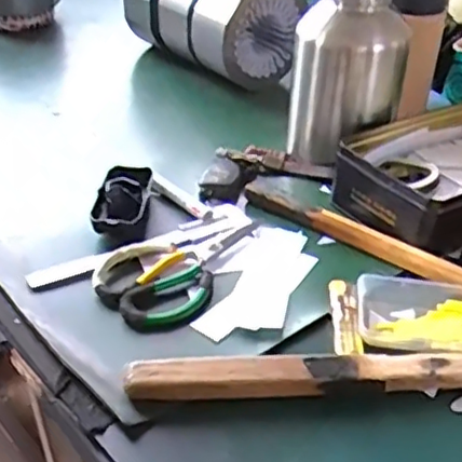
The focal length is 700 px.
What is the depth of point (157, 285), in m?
0.653
